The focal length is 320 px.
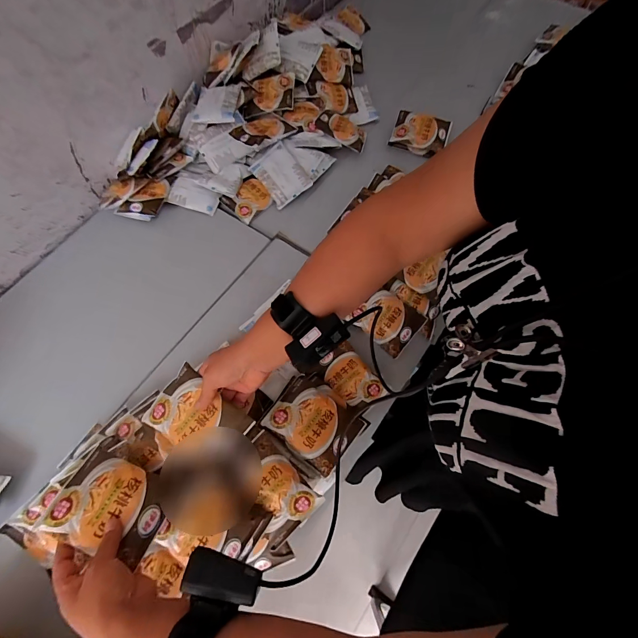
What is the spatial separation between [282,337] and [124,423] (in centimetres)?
33.1

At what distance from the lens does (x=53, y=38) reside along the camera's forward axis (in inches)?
22.01

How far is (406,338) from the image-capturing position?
2.020 feet

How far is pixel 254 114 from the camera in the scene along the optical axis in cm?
80.3

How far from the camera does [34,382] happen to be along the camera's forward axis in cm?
83.2

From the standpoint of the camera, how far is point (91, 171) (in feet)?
2.417

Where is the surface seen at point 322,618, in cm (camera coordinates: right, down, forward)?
(1.0, 97.4, 105.7)

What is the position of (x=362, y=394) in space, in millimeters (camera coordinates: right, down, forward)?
(75, 129, 559)

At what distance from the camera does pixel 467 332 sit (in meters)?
0.292

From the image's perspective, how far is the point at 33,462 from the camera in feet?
1.904

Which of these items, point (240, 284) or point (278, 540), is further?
point (240, 284)

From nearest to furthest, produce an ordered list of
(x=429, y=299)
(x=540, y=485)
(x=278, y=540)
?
(x=540, y=485), (x=278, y=540), (x=429, y=299)

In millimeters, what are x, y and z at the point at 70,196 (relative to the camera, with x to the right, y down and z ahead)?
(-554, -274, 723)

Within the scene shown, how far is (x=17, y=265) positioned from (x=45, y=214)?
12.8 centimetres

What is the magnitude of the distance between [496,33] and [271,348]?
1.207 meters

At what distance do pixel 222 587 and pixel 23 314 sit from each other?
87.8 centimetres

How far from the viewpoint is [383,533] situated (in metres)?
1.171

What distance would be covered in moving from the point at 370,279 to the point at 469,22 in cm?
107.4

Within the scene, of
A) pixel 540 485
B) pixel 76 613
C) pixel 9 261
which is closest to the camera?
pixel 540 485

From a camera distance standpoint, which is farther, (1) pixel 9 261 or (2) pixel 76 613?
(1) pixel 9 261

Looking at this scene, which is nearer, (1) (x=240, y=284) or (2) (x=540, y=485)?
(2) (x=540, y=485)

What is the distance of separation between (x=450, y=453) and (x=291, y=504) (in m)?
0.266

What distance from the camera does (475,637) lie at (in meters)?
0.238
